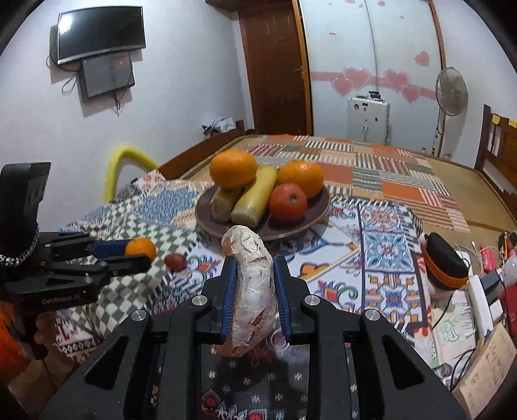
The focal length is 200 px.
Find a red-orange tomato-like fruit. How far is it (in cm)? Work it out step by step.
Location: (288, 200)
Opposite edges: (269, 202), (307, 202)
Size in pixels = 307 - 269 = 38 px
Actual size ≈ 4.5 cm
Distance from the camera = focal length · actual size / size in pixels = 200 · 4.5 / 38 = 23.7 cm
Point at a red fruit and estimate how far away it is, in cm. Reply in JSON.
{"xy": [176, 261], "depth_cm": 21.2}
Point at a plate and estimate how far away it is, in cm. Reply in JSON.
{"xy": [268, 229], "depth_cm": 24.5}
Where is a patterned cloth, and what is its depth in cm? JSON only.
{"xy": [359, 169], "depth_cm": 77.6}
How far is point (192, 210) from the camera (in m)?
0.329
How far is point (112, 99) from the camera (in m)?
0.935
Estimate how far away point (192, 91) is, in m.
1.633
